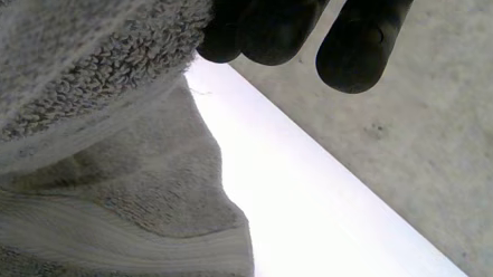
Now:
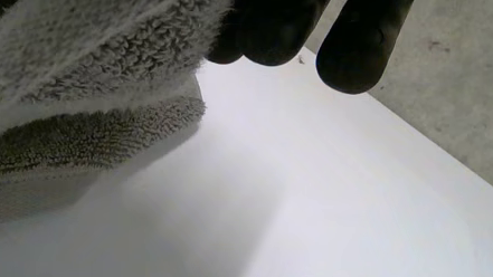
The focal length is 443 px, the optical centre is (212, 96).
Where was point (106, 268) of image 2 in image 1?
out of view
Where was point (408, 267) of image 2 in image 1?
out of view
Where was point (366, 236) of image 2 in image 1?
out of view
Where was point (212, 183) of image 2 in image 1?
out of view
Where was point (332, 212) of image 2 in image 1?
out of view
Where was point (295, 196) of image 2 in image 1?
out of view
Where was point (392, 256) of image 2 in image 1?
out of view
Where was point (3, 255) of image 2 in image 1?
out of view
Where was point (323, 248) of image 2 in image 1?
out of view
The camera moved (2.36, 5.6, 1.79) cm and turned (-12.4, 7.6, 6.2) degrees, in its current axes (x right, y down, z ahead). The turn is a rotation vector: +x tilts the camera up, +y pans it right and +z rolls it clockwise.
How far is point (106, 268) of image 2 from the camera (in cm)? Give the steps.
In image 1: out of view, so can't triangulate
Estimated depth ≈ 17.8 cm
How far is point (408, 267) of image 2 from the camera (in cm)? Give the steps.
In image 1: out of view, so can't triangulate
Estimated depth ≈ 30.0 cm
